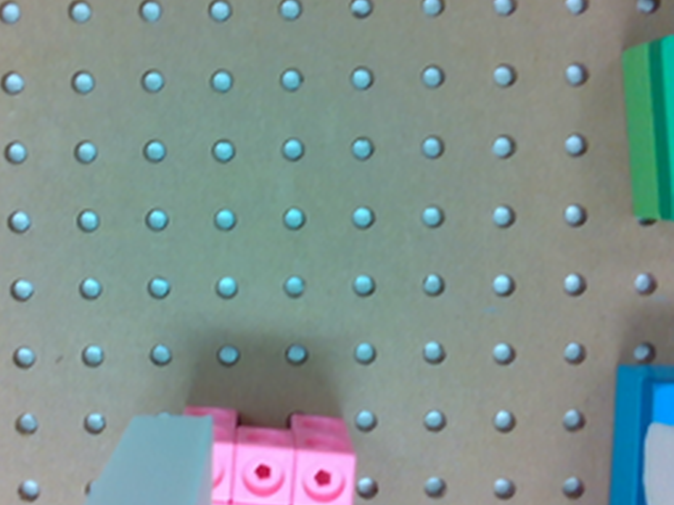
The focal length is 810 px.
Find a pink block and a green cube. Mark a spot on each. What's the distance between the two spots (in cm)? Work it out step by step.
Pink block: pixel (284, 482), depth: about 25.7 cm
Green cube: pixel (648, 125), depth: about 27.4 cm
Gap in the image plane: about 16.8 cm
Depth gap = 27.4 - 25.7 = 1.7 cm
Total distance = sqrt(gap in the image plane^2 + depth gap^2) = sqrt(16.8^2 + 1.7^2) = 16.9 cm
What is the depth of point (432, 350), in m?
0.295
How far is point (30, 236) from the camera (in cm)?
29.1
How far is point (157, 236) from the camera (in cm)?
29.0
